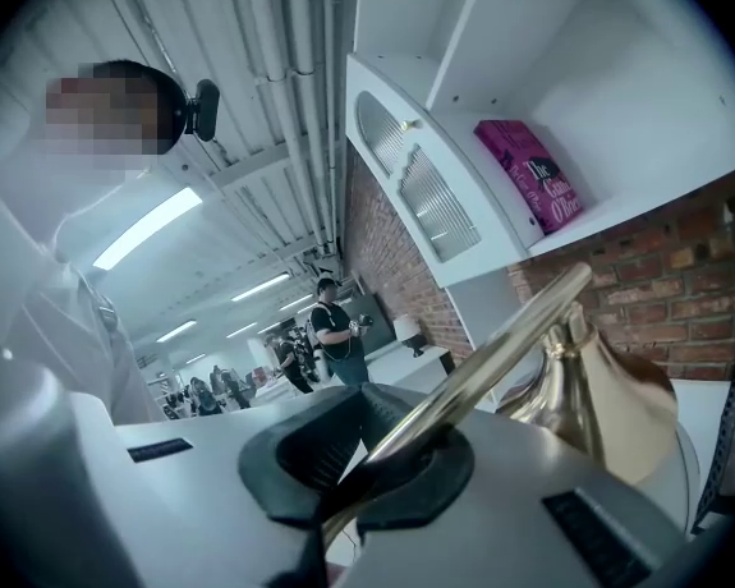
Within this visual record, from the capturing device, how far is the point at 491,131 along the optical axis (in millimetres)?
260

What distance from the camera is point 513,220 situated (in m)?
0.266

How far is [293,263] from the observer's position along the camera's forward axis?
11.169ft

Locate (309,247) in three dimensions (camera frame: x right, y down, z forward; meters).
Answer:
(-1.025, -0.831, 3.296)

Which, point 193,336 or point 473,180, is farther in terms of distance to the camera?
point 193,336

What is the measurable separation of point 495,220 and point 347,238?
2.827m

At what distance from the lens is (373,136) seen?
0.478 meters

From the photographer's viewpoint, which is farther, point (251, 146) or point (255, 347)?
point (255, 347)

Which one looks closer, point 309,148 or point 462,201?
point 462,201

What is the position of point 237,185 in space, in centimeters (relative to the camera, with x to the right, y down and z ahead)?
(-112.0, -92.7, 133.4)

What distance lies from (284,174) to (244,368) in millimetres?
3381

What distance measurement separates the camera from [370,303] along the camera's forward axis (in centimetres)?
275.8

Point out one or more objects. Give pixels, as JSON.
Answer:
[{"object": "brass cone", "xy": [598, 398]}, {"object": "hall", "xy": [335, 330]}, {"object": "brass stem", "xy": [496, 364]}]

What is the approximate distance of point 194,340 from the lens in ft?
9.511

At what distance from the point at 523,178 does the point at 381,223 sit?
1.328 metres

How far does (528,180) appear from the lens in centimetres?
25.3

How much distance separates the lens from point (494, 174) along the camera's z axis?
10.85 inches
